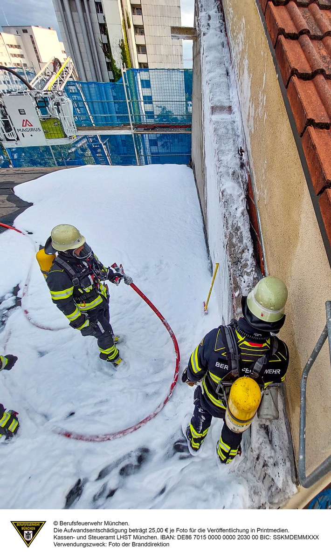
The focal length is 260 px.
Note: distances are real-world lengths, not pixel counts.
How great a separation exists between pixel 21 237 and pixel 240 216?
4.83 m

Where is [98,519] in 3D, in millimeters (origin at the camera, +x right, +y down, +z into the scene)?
(-464, 1650, 1818)

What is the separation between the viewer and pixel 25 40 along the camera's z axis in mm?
35375

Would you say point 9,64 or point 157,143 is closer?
point 157,143

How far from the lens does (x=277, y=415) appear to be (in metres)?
1.75

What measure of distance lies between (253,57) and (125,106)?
10541 mm

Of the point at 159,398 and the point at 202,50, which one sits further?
the point at 202,50

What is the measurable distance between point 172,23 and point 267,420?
29186 mm

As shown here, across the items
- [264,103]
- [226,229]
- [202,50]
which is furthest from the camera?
[202,50]

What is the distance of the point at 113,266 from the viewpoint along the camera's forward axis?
3.83 meters

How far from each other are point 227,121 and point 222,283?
6.91ft

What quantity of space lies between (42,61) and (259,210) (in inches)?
1906

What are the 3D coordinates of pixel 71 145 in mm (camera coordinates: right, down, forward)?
(-4525, -6468, 12641)

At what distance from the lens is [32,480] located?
252 centimetres

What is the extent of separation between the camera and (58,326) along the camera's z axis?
4094 mm

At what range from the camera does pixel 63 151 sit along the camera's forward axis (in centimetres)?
1266

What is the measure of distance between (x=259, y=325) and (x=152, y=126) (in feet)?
40.1

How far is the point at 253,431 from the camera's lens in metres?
2.11

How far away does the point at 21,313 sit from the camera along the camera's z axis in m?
4.30

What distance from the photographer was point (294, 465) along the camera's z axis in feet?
6.02

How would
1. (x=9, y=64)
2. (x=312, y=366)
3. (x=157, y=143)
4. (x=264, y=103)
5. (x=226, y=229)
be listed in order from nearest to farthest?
(x=312, y=366)
(x=264, y=103)
(x=226, y=229)
(x=157, y=143)
(x=9, y=64)

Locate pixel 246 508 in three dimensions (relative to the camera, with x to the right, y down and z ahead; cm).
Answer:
(62, 176, 203)

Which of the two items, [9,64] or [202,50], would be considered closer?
[202,50]
